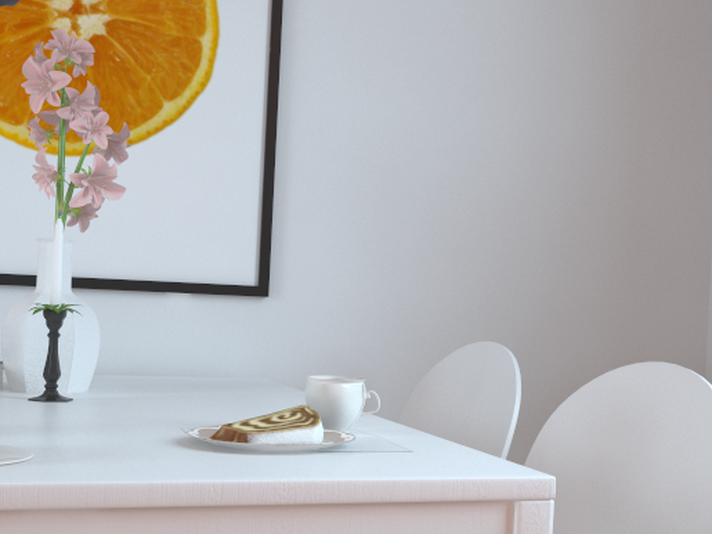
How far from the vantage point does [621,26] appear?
2730 mm

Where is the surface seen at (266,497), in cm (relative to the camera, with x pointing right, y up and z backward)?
(-8, -21, -115)

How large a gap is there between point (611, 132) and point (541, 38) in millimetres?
265

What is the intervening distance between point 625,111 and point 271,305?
92 cm

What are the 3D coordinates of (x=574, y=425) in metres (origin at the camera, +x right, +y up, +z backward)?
(0.33, -0.24, -1.85)

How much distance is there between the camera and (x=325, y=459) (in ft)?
4.26

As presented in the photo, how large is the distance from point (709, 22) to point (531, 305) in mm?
796

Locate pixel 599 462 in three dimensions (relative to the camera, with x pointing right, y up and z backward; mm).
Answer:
(359, -289, -1780)

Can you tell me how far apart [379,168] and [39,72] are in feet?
2.61

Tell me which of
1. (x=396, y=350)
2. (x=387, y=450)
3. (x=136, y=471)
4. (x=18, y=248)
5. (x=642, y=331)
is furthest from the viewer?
(x=642, y=331)

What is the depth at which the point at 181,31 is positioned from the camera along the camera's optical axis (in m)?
2.42

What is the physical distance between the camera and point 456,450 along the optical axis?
1.42 m

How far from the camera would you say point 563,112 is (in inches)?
106

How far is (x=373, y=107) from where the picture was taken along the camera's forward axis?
2552mm

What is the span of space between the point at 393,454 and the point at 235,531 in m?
0.27

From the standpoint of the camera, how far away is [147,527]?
1.12 metres

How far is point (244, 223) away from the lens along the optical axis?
2458 millimetres

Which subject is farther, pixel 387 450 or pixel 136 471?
pixel 387 450

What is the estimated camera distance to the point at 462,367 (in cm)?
234

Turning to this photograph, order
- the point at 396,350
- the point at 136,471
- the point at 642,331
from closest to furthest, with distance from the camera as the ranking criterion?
1. the point at 136,471
2. the point at 396,350
3. the point at 642,331

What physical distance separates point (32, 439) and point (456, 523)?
49cm

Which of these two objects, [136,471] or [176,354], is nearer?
[136,471]

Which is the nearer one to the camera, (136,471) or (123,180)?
(136,471)
